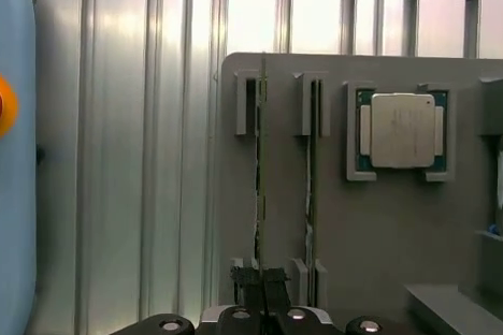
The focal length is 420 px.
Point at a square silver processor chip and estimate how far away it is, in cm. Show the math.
Position in the image: (404, 117)
Edges: (403, 93), (403, 168)
Apparent size = 168 - 93 = 75 px
Actual size: about 4.3 cm
Depth = focal length * actual size / apparent size = 420 * 4.3 / 75 = 24.1 cm
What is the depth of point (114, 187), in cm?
26.0
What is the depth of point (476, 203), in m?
0.26
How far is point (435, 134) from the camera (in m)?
0.25
